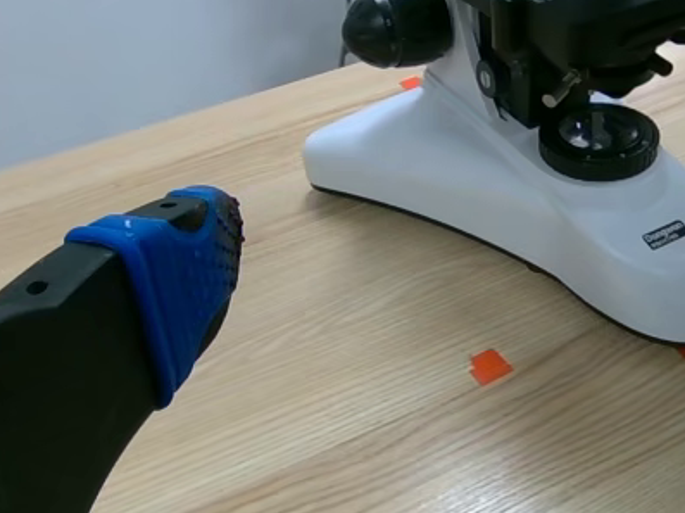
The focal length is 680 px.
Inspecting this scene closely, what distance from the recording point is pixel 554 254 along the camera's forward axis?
366 mm

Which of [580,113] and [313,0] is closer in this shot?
[580,113]

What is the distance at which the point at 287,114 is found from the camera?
1.961 feet

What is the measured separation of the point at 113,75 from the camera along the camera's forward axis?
4.439 feet

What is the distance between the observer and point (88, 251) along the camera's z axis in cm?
9.7

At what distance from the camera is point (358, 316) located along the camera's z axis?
1.316 feet

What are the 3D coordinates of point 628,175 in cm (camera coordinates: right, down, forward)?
(14.9, -4.2, 33.8)

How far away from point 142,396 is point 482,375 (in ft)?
0.891

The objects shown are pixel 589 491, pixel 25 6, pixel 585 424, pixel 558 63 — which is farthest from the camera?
pixel 25 6

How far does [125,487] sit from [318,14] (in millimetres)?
1340

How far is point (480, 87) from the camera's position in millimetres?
378

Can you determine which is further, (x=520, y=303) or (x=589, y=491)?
(x=520, y=303)

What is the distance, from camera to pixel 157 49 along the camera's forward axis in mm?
1370

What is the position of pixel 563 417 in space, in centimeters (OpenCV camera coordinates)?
(10.8, 7.9, 32.5)

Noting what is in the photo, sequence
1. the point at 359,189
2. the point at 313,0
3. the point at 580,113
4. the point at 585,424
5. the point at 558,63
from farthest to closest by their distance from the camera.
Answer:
the point at 313,0 → the point at 359,189 → the point at 580,113 → the point at 585,424 → the point at 558,63

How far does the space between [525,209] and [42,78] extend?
46.15 inches

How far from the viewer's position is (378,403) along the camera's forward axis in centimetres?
35.3

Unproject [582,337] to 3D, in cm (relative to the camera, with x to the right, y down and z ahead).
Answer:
(13.0, 4.4, 35.8)

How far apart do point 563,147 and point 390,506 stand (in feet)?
0.656

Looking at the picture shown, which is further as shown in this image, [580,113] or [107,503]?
[580,113]

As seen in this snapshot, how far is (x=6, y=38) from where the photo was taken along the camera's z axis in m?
1.235

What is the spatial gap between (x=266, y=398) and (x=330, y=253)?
0.116m

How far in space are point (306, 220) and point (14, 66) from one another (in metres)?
1.012
